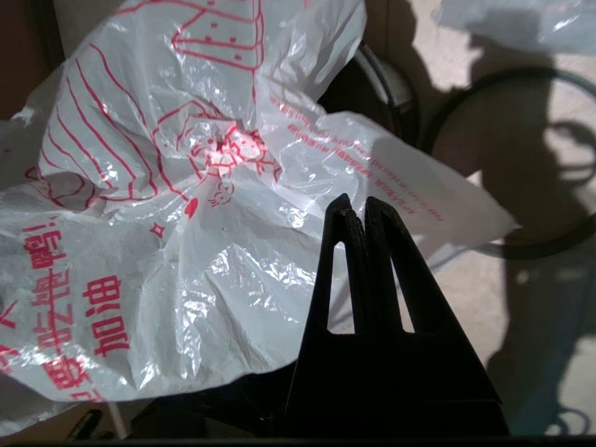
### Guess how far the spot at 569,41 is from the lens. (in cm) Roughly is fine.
40 centimeters.

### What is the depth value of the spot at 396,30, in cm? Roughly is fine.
51 centimeters.

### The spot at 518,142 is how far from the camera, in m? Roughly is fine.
0.50 meters.

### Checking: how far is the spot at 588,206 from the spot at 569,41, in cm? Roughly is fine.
21 centimeters.

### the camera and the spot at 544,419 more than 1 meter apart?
No.

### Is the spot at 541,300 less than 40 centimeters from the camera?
No.

